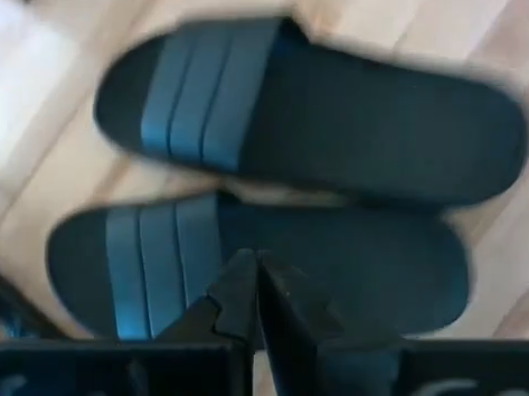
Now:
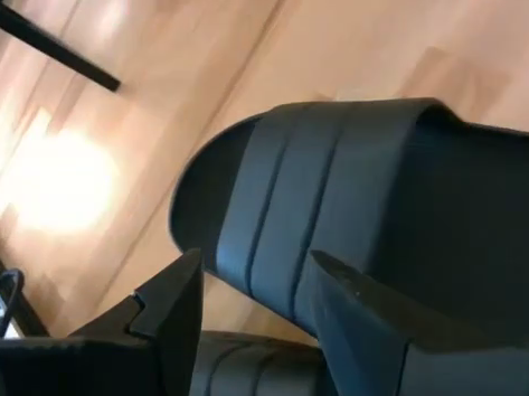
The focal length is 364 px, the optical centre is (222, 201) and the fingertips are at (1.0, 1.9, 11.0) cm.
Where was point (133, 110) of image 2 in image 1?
[47, 24]
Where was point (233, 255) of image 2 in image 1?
[155, 126]
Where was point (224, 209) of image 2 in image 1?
[143, 102]
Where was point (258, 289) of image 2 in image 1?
[176, 146]
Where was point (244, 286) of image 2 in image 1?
[164, 148]
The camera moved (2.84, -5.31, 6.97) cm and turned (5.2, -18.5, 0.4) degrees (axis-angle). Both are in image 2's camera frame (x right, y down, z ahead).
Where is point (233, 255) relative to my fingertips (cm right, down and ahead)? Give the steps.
Same point in image 1: (155, 126)
Lens distortion: small
Without the rotation = (155, 126) rotated by (-5.2, 18.5, -0.4) degrees = (273, 161)
Disparity in y = 161 - 255 = -94 px
Pixels from centre = 161 - 201 = -40 px
Depth = (focal length * move down - pixels from centre * move ahead) / disparity = (364 * (-5.31) - (-40) * 6.97) / (-94) = (-1932.84 - (-278.8)) / (-94) = -1654.04 / (-94) = 17.6 cm
Right of the camera = (x - centre x) * depth / focal length = (233 - 222) * 17.6 / 364 = 0.5 cm
Down from the camera = (y - centre y) * depth / focal length = (255 - 201) * 17.6 / 364 = 2.6 cm
From the fingertips = (right, down, depth) - fingertips = (0.5, 2.6, 17.6) - (1.0, 1.9, 11.0) = (-0.5, 0.7, 6.6) cm
If I closed now, would that point be between the fingertips? no
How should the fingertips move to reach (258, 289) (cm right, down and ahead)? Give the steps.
Same point in image 1: (176, 146)
Lens distortion: small
Without the rotation = (176, 146) rotated by (-5.2, 18.5, -0.4) degrees = (294, 179)
Disparity in y = 179 - 289 = -110 px
Pixels from centre = 179 - 201 = -22 px
Depth = (focal length * move down - pixels from centre * move ahead) / disparity = (364 * (-5.31) - (-22) * 6.97) / (-110) = (-1932.84 - (-153.34)) / (-110) = -1779.5 / (-110) = 16.2 cm
Right of the camera = (x - centre x) * depth / focal length = (258 - 222) * 16.2 / 364 = 1.6 cm
Down from the camera = (y - centre y) * depth / focal length = (289 - 201) * 16.2 / 364 = 3.9 cm
From the fingertips = (right, down, depth) - fingertips = (1.6, 3.9, 16.2) - (1.0, 1.9, 11.0) = (0.6, 2.0, 5.2) cm
If I closed now, would that point be between the fingertips? no
